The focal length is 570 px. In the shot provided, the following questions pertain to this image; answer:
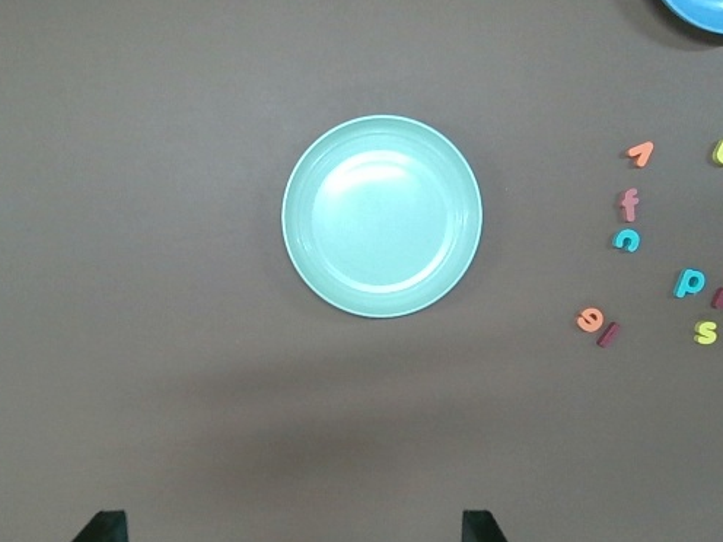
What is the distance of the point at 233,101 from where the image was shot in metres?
0.568

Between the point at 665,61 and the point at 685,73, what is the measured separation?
0.96 inches

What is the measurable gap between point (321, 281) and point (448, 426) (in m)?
0.211

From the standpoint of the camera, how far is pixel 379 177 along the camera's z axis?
57.5cm

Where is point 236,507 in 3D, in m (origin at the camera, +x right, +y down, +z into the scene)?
(-0.138, 0.262, 0.602)

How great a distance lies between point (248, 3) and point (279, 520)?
0.540 m

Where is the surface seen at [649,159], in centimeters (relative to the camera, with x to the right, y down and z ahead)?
(29.5, -11.4, 60.1)

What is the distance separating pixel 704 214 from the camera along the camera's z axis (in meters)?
0.610

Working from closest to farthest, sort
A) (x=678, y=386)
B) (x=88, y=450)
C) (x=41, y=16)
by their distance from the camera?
(x=41, y=16), (x=88, y=450), (x=678, y=386)

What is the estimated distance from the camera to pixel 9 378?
0.574 m

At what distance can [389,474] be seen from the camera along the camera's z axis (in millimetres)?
610

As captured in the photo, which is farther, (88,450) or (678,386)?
(678,386)

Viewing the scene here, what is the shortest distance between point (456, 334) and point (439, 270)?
7.5cm

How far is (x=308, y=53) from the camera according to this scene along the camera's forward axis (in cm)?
56.9

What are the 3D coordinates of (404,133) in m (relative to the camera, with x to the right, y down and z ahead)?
(0.041, -0.134, 0.564)

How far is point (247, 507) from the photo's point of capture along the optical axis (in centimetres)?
60.2

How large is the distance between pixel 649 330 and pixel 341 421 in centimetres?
34.5

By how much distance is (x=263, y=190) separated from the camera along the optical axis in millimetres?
577

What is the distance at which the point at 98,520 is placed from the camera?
133 millimetres

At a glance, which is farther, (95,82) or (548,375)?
(548,375)

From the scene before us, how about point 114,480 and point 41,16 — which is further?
point 114,480

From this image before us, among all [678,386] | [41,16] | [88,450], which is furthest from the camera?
[678,386]

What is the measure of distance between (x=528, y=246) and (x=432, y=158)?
138mm
